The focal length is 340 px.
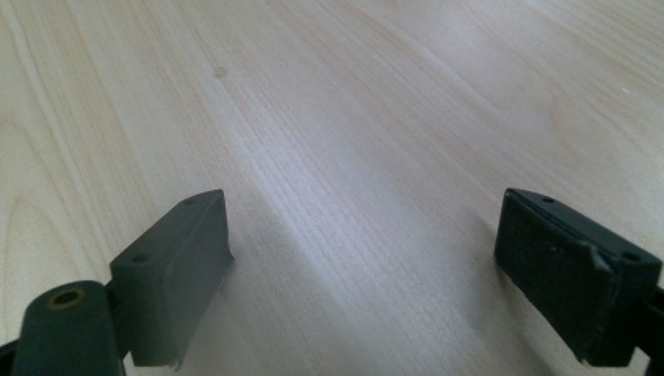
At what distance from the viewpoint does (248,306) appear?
95mm

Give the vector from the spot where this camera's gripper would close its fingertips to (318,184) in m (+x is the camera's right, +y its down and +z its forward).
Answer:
(-0.013, -0.010, 0.001)

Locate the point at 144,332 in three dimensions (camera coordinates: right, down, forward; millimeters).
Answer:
(-34, 26, 61)

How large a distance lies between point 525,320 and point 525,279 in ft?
0.069

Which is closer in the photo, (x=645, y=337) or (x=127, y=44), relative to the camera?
(x=645, y=337)

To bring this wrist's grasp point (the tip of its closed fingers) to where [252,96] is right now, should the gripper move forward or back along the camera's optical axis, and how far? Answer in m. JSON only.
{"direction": "forward", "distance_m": 0.019}

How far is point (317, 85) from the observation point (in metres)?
0.134

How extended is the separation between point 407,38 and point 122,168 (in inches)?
4.88

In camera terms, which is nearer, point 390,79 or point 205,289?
point 205,289

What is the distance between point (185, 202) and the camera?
0.083m

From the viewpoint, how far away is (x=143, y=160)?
4.65 inches

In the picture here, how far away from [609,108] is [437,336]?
110 mm

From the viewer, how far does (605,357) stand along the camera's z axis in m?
0.061

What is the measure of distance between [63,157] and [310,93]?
0.301 ft

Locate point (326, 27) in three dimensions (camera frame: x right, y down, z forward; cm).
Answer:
(-0.2, -7.2, 15.1)

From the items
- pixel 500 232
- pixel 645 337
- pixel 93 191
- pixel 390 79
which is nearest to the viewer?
pixel 645 337

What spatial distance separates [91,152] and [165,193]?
3.5cm

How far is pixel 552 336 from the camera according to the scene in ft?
0.295

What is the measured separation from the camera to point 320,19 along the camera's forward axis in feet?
0.504

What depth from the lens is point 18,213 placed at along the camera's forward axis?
4.30 inches

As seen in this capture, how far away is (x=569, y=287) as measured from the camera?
0.066 meters

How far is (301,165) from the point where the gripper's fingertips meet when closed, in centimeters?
2.5

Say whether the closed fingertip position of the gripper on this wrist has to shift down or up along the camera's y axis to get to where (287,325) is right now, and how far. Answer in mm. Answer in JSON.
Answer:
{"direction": "down", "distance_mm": 29}

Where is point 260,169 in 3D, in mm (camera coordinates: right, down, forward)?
(-24, -6, 116)

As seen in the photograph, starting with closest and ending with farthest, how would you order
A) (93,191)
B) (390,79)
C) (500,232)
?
1. (500,232)
2. (93,191)
3. (390,79)

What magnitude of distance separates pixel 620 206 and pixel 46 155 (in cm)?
19.5
